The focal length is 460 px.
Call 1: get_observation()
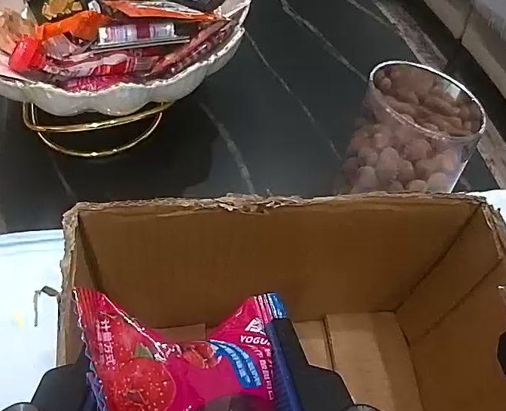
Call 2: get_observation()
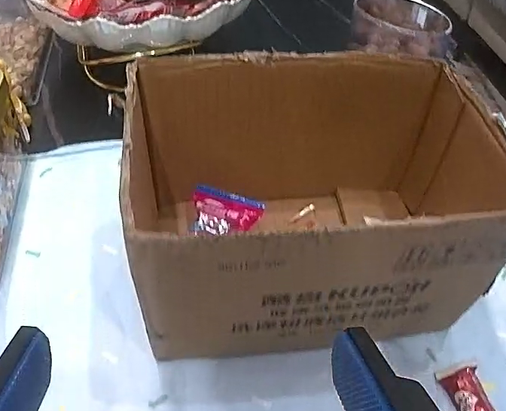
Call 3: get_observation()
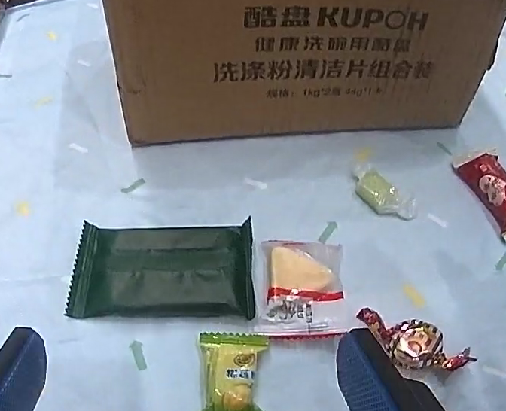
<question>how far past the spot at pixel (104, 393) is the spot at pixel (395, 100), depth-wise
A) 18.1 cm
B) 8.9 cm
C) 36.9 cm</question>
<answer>B) 8.9 cm</answer>
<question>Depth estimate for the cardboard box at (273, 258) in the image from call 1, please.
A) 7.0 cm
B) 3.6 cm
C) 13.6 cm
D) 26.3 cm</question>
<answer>D) 26.3 cm</answer>
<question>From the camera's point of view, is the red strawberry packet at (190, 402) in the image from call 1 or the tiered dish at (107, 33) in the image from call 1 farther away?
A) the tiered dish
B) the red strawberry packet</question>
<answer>A) the tiered dish</answer>
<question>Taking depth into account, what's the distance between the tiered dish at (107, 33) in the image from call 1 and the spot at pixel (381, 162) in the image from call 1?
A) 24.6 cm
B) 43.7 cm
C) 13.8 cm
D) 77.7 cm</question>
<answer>A) 24.6 cm</answer>
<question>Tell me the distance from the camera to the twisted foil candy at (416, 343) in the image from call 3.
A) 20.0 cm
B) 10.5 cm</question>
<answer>A) 20.0 cm</answer>
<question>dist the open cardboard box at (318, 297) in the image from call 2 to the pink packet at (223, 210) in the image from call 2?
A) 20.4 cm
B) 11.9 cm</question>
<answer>B) 11.9 cm</answer>
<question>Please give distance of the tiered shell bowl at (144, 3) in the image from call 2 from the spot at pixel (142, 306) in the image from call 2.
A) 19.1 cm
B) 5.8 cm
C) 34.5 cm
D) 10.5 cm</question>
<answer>C) 34.5 cm</answer>
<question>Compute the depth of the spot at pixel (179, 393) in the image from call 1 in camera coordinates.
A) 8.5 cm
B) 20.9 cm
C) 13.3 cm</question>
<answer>A) 8.5 cm</answer>
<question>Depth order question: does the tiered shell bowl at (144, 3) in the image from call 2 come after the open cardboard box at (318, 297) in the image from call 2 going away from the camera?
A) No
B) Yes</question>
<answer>B) Yes</answer>
